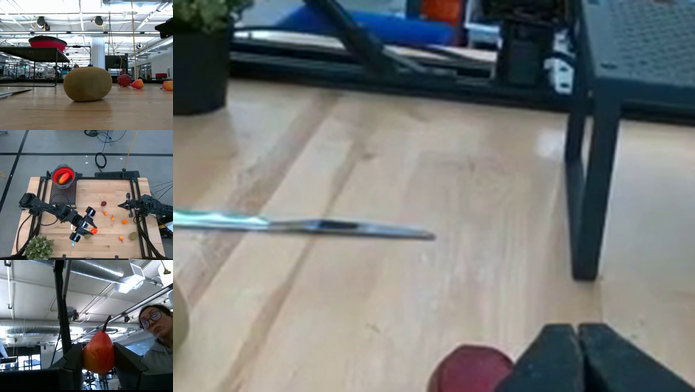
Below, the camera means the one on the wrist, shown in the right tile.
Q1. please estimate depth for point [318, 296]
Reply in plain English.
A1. The range from the camera to point [318, 296] is 17.9 in.

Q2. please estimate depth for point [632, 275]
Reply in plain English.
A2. The range from the camera to point [632, 275] is 19.5 in.

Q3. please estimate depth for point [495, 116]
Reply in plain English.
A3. The range from the camera to point [495, 116] is 29.0 in.

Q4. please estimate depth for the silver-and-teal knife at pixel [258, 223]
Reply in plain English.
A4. The range from the camera to the silver-and-teal knife at pixel [258, 223] is 20.6 in.

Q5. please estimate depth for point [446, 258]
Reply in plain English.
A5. The range from the camera to point [446, 258] is 19.7 in.

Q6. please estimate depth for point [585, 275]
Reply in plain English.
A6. The range from the camera to point [585, 275] is 19.1 in.

